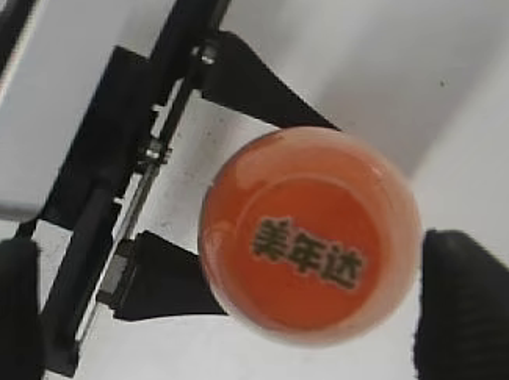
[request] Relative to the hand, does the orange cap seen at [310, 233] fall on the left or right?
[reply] right
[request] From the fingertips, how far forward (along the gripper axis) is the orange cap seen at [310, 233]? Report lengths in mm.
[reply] 31 millimetres
